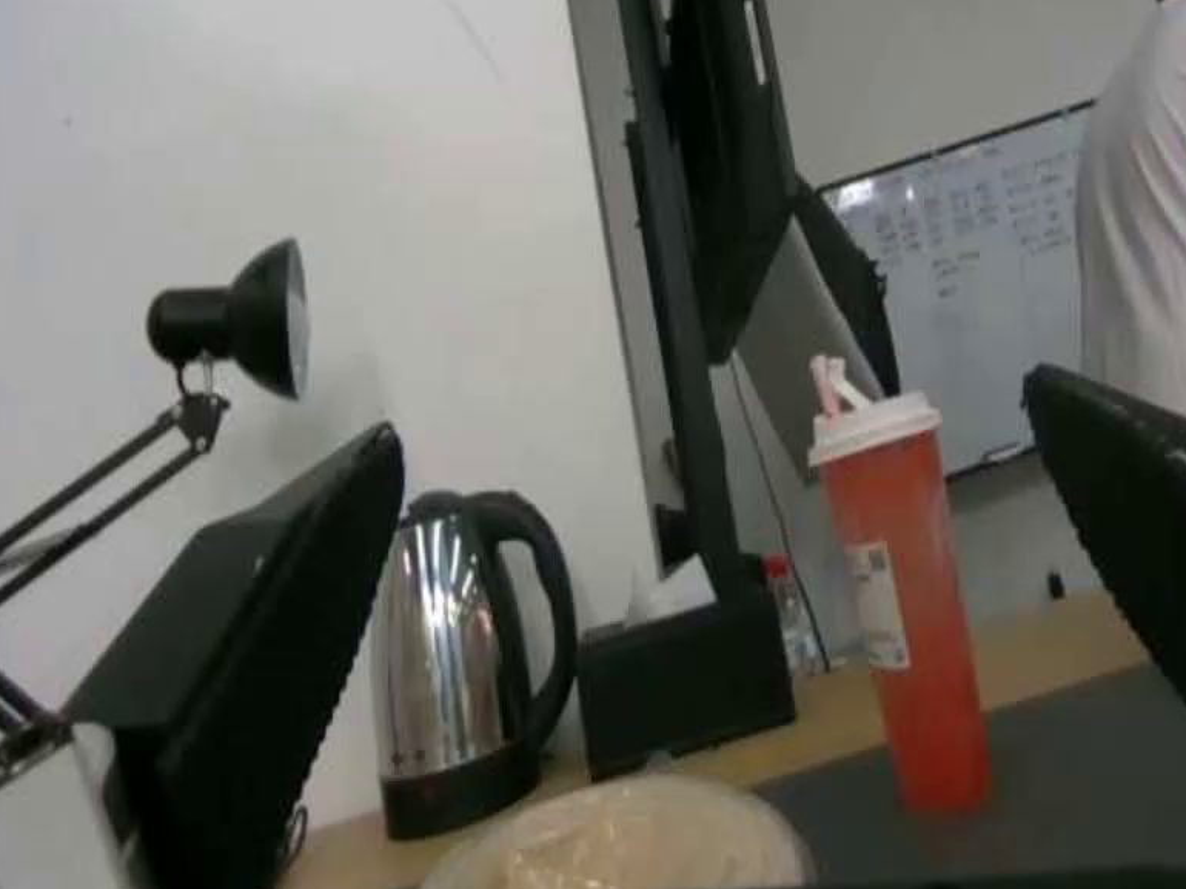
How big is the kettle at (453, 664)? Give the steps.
Real span ≈ 20.0 cm
Edge pixels: (371, 667), (575, 662)
Span in the image = √((575 − 371)² + (667 − 662)²) = 204 px
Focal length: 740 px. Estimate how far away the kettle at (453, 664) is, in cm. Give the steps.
Depth = focal length × real span / span in the image = 740 × 20.0 / 204 = 72.5 cm
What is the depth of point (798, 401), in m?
1.878
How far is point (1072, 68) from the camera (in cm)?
284.6
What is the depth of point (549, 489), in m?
0.884
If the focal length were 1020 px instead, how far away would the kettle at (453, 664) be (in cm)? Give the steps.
Depth = focal length × real span / span in the image = 1020 × 20.0 / 204 = 100.0 cm
